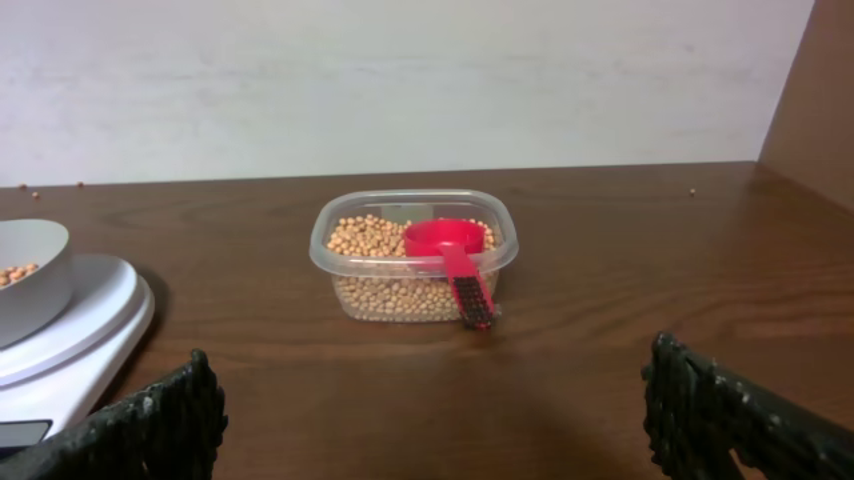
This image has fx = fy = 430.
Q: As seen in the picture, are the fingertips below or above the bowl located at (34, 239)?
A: Below
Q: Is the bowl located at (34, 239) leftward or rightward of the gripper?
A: Left
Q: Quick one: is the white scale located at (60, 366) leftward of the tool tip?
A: Yes
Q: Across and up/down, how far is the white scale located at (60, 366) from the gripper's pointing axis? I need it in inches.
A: Left by 9.6 in, down by 4.9 in
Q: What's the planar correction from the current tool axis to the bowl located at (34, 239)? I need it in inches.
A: Left by 12.2 in, down by 2.8 in
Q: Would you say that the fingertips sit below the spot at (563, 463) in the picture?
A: No
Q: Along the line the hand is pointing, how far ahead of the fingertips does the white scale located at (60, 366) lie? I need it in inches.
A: 5.9 in
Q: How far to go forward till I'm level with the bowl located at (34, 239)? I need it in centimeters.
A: 23.4 cm
